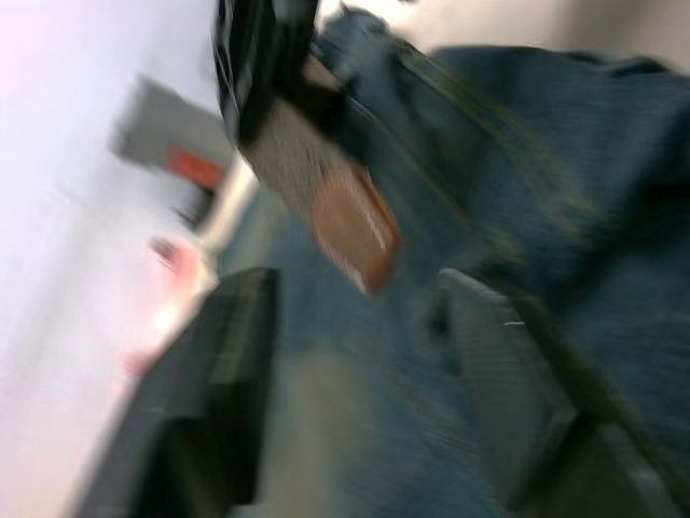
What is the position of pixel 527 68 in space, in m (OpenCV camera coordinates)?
(0.073, -0.074, 0.164)

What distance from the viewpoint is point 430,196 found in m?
0.193

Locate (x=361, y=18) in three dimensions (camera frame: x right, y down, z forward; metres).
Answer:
(0.015, -0.190, 0.333)

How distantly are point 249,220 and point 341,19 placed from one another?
23.7cm

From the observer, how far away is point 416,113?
22.2 centimetres

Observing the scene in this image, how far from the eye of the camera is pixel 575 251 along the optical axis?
0.410 feet

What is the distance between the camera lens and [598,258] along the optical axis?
0.399ft

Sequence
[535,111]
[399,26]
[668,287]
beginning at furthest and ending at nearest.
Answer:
[399,26] > [535,111] > [668,287]

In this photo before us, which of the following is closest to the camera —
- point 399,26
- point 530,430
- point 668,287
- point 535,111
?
point 530,430

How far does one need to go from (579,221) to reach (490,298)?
66mm

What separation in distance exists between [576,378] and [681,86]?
9.4 centimetres

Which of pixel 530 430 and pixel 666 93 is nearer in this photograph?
pixel 530 430

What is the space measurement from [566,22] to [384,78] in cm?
11.4

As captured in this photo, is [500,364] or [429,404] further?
[429,404]

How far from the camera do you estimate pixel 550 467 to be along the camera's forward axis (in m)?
0.061

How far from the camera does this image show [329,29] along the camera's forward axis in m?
0.377

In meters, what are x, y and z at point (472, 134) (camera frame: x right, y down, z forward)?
(0.056, -0.053, 0.181)

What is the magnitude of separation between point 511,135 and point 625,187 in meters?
0.056

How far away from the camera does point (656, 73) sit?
116mm

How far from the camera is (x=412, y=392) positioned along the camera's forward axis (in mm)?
173

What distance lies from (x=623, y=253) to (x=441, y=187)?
85 mm

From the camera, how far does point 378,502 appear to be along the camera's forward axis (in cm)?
17.5
